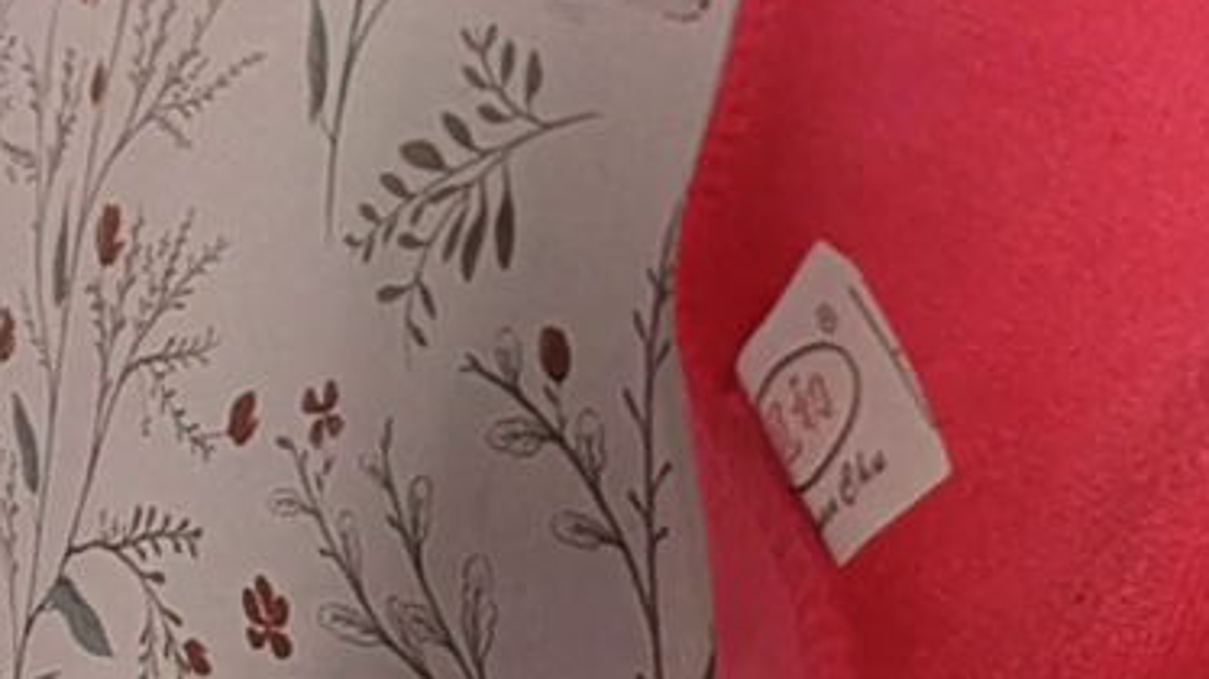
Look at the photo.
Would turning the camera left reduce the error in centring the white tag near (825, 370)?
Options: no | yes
no
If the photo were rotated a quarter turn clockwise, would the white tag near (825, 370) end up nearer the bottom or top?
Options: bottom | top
bottom
